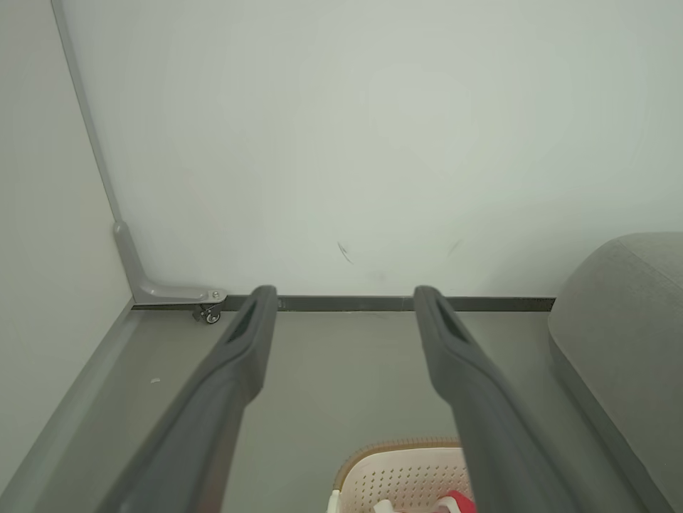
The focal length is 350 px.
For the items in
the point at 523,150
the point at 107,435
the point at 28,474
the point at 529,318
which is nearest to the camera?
the point at 28,474

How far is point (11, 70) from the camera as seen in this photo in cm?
48.7

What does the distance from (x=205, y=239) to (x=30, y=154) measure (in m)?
0.34

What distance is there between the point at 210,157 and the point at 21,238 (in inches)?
13.40

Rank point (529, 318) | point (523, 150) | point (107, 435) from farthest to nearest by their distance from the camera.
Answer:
point (529, 318), point (523, 150), point (107, 435)

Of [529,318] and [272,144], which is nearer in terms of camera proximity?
[272,144]

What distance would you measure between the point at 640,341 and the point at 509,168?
1.351ft

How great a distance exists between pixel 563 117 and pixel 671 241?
1.013 feet

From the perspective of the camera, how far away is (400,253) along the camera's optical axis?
831 millimetres

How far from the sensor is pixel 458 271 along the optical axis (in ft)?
2.82

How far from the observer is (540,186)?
0.75 metres

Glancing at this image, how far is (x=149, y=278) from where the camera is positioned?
2.718 ft

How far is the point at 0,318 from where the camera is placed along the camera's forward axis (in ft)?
1.48

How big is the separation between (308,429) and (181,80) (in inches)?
26.81

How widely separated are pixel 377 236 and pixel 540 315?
50.7 centimetres

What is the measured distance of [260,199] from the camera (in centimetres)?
75.7

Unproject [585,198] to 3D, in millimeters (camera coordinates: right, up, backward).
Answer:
(558, 133, -764)

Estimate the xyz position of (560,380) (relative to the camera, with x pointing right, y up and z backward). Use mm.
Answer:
(481, -273, -719)

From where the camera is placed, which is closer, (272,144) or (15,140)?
(15,140)

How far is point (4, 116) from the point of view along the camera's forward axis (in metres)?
0.47

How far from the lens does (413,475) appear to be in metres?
0.46

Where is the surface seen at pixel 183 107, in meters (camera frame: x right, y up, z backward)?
(-0.298, 0.281, -0.669)

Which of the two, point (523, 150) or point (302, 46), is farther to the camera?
point (523, 150)
